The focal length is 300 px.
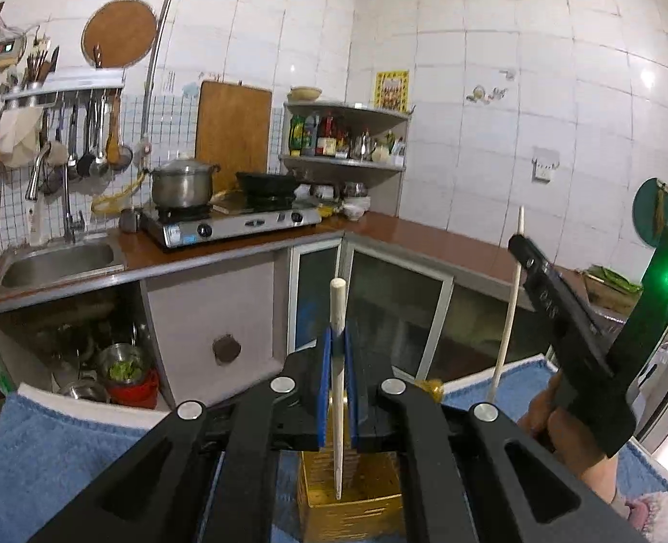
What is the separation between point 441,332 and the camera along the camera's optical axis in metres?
1.15

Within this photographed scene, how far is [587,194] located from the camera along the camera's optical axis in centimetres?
102.0

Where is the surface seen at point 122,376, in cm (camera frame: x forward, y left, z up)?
(84.8, 77.6, -39.8)

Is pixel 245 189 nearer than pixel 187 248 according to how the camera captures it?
No

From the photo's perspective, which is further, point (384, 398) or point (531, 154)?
point (531, 154)

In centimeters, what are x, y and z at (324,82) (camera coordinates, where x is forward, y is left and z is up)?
(166.3, 6.2, 122.6)

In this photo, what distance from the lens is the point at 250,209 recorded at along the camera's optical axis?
44.91 inches

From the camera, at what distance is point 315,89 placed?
1441 millimetres

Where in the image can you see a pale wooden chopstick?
[338, 411]

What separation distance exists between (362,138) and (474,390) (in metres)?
1.43

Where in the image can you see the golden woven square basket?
(352, 512)

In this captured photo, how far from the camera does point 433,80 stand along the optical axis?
140.3cm

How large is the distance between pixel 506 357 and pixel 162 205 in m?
1.42

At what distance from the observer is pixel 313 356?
94mm

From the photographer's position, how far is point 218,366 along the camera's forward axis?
1129 millimetres

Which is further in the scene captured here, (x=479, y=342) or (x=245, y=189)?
(x=245, y=189)

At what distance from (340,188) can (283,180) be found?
0.72m

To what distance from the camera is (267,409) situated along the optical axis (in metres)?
0.07

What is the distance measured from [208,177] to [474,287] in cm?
105.2
